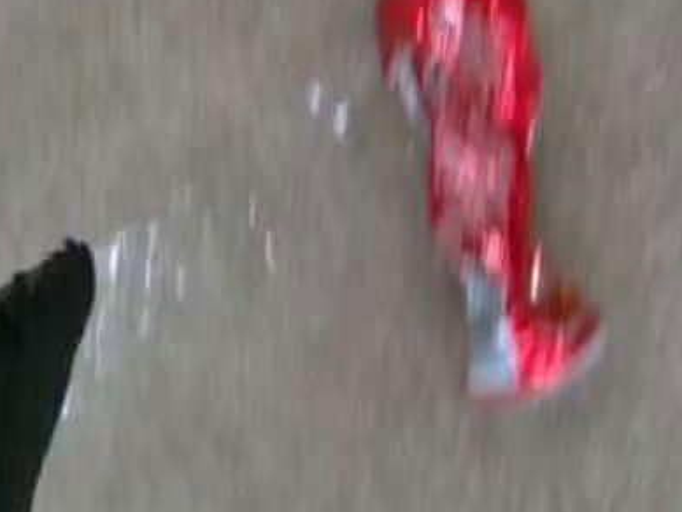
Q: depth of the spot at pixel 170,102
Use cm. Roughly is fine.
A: 33 centimetres
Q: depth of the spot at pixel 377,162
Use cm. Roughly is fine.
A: 32 centimetres
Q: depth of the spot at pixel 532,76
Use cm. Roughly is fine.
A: 30 centimetres
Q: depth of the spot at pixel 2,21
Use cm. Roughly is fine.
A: 33 centimetres
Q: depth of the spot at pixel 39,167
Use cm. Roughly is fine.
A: 32 centimetres
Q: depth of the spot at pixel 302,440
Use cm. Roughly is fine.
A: 31 centimetres
